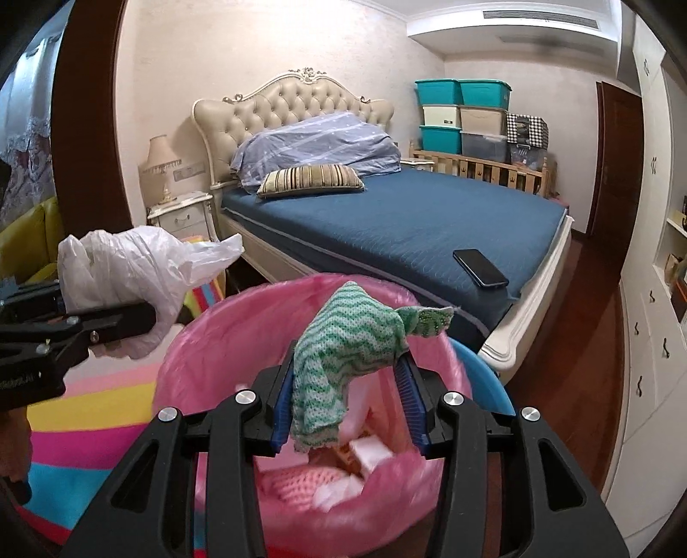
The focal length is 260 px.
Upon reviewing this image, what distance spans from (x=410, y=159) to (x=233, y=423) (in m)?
3.359

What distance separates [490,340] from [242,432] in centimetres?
54.0

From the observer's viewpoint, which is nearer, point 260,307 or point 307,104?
point 260,307

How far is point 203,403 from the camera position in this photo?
18.3 centimetres

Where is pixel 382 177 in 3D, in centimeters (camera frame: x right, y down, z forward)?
(24.5, -71.4, 168.7)

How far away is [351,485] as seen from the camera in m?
0.191

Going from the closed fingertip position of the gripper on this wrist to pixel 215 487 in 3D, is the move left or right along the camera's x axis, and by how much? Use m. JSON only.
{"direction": "left", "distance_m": 0.031}

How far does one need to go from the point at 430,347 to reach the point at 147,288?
0.194 metres

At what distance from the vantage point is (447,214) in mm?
929

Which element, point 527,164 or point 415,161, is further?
point 415,161

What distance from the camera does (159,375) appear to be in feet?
0.530

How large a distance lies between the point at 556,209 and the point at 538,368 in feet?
3.095

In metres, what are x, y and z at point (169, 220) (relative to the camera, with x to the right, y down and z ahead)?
(-1.111, -0.394, 1.368)

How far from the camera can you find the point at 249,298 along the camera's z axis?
0.826 feet

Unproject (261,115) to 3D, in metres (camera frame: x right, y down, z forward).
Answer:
(-0.664, -1.314, 1.693)

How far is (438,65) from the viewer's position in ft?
9.121

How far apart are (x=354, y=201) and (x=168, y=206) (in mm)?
1203

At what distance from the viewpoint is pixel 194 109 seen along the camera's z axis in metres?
1.359

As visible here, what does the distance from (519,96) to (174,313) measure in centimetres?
406.4

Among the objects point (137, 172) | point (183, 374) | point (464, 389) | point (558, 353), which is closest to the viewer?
point (464, 389)

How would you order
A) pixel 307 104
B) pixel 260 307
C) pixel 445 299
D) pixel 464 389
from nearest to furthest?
pixel 464 389 → pixel 260 307 → pixel 445 299 → pixel 307 104

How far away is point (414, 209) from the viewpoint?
3.278 ft

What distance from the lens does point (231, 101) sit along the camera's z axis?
1536 mm

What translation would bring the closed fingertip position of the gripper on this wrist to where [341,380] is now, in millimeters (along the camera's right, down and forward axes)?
(-3, 1, -32)

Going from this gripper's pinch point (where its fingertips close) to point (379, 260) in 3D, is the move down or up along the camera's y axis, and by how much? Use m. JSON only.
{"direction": "up", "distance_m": 0.097}

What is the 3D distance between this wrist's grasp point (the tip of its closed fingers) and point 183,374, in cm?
15.0
